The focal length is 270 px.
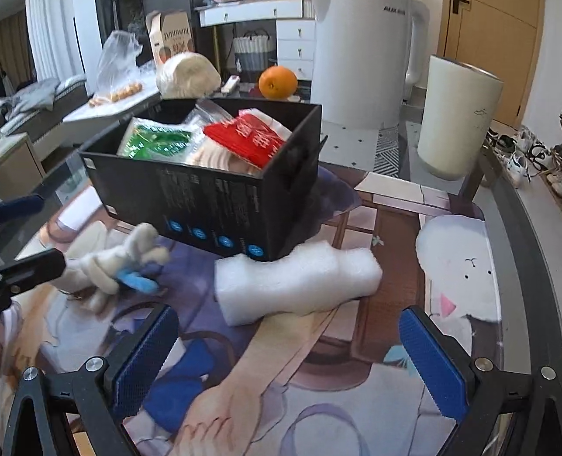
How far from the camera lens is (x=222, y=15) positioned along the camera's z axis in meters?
1.52

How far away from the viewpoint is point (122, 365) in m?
0.06

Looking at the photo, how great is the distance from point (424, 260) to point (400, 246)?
22 millimetres

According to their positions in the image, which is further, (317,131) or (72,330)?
(317,131)

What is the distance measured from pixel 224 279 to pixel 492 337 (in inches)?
6.99

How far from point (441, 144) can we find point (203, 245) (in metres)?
0.25

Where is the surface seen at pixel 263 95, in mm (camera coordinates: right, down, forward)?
(-35, -245, 454)

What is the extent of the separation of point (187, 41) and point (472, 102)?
4.201 ft

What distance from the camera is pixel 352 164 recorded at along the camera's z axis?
275mm

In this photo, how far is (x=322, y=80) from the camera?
0.34 m

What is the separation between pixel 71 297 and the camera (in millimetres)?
159

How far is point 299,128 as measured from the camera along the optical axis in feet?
0.54

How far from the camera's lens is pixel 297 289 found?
0.441ft

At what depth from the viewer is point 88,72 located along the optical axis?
2164mm

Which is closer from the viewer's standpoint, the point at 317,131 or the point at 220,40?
the point at 317,131

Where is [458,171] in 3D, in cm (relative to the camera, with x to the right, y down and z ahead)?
(19.4, -6.4, 24.3)

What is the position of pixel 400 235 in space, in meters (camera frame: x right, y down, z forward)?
(0.094, 0.006, 0.197)

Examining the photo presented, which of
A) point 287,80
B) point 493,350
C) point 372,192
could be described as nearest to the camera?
point 493,350

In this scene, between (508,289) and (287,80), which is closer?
(508,289)

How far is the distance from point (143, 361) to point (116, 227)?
18.1 cm

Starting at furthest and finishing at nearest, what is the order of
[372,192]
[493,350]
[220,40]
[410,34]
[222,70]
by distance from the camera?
[222,70] > [220,40] > [410,34] > [372,192] > [493,350]

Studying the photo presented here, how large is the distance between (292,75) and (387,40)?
17.9 centimetres

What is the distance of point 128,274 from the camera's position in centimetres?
15.1
